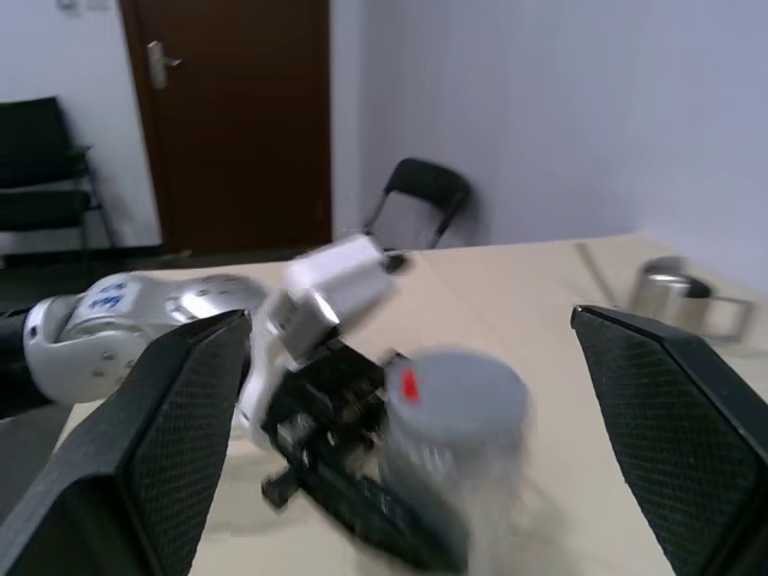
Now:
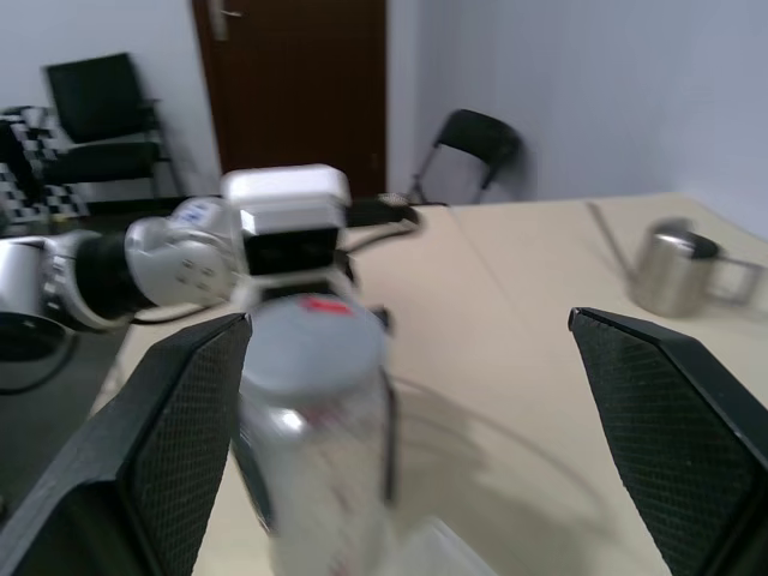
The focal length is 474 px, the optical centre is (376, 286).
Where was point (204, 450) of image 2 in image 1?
on the gripper
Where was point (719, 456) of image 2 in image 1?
on the gripper
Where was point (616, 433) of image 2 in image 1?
on the gripper
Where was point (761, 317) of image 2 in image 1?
[752, 353]
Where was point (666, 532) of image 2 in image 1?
on the gripper
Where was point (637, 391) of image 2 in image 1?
on the gripper
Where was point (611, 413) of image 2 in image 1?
on the gripper
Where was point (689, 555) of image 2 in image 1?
on the gripper
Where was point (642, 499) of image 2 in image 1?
on the gripper
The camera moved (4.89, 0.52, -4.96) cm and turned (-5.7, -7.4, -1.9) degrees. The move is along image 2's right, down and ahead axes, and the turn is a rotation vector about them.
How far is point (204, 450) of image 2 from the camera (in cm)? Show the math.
Match in image 1: it moves with the camera, so can't triangulate
Depth ≈ 7.5 cm
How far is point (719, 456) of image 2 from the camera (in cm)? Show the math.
Match in image 1: it moves with the camera, so can't triangulate
Depth ≈ 6.1 cm
